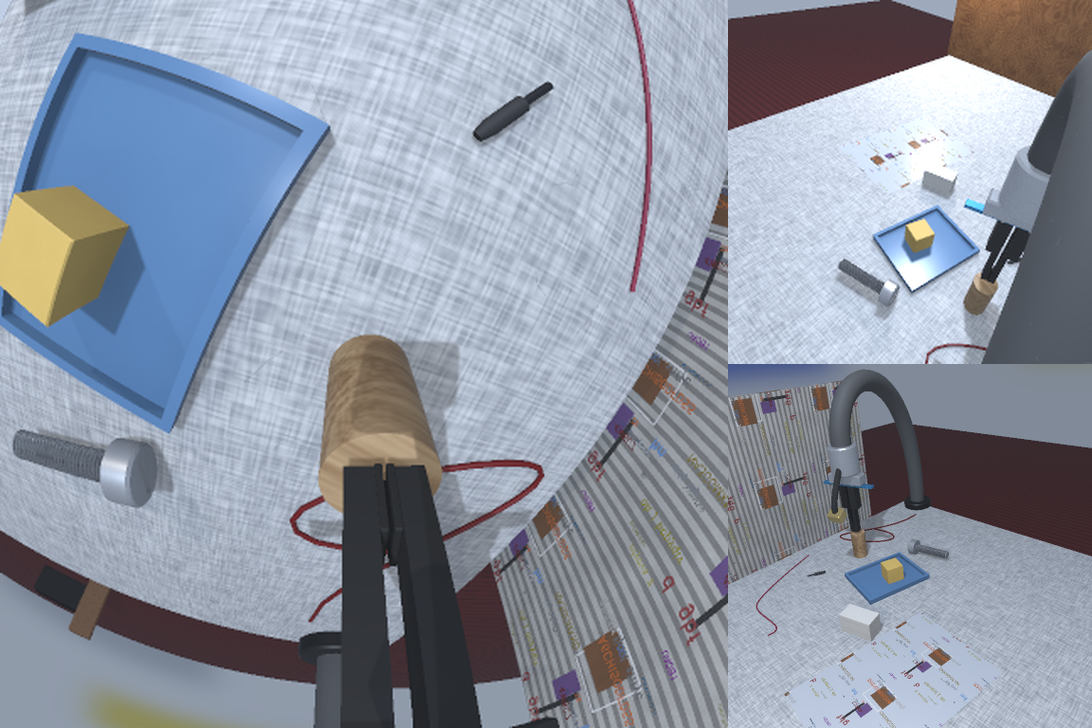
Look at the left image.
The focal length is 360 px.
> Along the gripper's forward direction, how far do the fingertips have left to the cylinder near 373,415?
1.5 cm
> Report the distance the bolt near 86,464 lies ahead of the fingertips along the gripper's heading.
5.2 cm
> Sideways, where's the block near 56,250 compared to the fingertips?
left by 11.1 cm
